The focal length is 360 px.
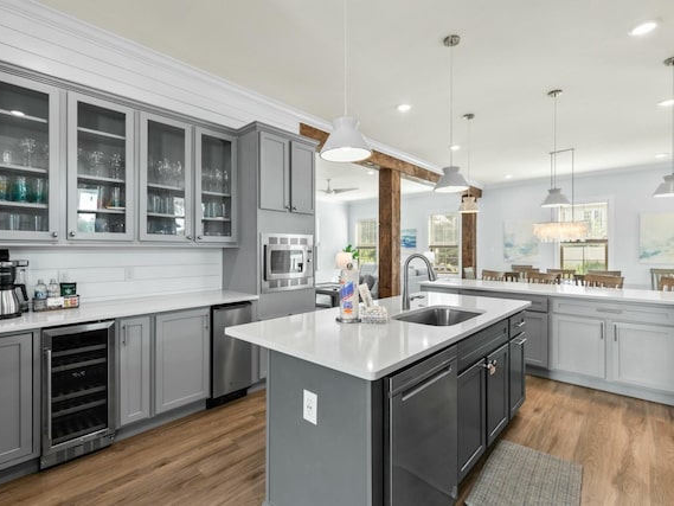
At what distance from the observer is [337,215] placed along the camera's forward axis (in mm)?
11399

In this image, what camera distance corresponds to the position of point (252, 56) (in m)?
3.02

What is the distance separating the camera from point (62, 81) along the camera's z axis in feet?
7.73

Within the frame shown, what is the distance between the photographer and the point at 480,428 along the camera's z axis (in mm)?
2187

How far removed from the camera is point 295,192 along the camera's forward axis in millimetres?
3672

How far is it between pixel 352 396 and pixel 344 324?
64 centimetres

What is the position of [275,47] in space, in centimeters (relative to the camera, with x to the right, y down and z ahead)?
(-50, -164, 289)

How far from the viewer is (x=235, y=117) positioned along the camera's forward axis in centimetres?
369

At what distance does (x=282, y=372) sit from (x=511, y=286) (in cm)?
331

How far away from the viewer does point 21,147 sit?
2.29m

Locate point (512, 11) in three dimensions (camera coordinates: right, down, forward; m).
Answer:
(1.17, -1.62, 2.50)

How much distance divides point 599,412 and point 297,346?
2.93 m

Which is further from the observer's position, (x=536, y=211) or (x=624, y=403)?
(x=536, y=211)

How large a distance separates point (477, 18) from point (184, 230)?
2.77 m

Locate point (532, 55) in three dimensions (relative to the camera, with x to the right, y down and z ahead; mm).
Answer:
(1595, -1621, 3051)

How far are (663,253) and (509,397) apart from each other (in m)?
6.17

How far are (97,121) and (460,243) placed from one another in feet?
27.1

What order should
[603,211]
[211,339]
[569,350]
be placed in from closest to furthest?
[211,339] → [569,350] → [603,211]

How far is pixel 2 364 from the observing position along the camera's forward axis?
6.35 ft

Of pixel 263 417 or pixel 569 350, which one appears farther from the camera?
pixel 569 350

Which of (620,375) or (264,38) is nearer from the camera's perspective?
(264,38)

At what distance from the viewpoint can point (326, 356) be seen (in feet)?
4.77

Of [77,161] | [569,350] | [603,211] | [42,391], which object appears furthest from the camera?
[603,211]
